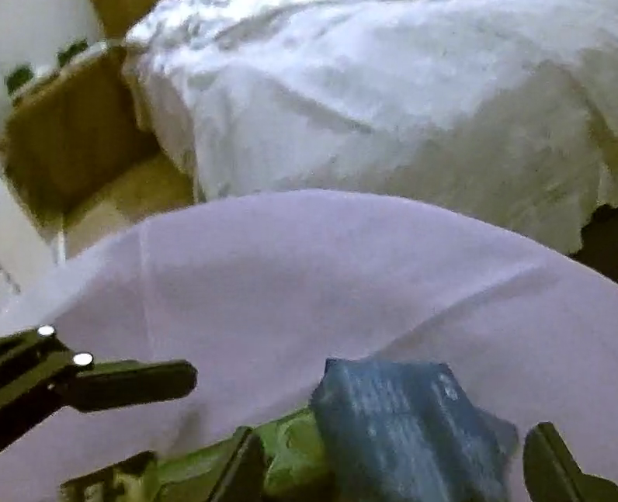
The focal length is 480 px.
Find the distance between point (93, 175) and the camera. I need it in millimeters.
1850 mm.
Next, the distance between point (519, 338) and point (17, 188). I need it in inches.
81.0 in.
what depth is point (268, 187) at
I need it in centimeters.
45.5 cm.
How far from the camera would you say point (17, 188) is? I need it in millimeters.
1727 mm.
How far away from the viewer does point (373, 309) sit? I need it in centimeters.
20.2 cm.
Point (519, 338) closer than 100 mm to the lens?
No.
